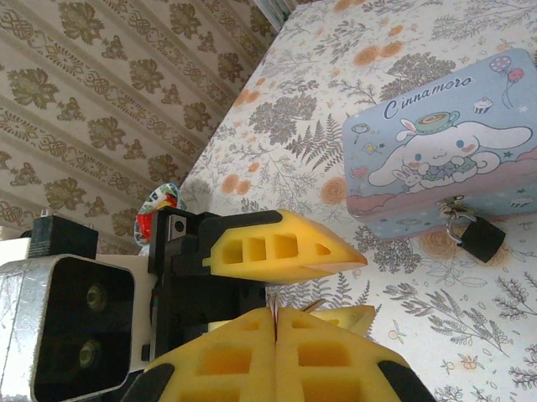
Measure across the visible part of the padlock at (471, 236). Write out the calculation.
True size ~ 3.1 cm
Edges: (463, 249), (482, 219)
Apparent size = sqrt((482 - 463)**2 + (249 - 219)**2) = 36 px
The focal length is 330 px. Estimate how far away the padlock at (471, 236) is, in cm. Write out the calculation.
Depth = focal length * true size / apparent size = 330 * 3.1 / 36 = 28.4 cm
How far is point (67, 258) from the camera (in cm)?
10.4
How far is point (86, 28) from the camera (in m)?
0.575
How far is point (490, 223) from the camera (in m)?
0.284
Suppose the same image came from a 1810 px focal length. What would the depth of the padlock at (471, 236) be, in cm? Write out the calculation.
Depth = focal length * true size / apparent size = 1810 * 3.1 / 36 = 155.9 cm
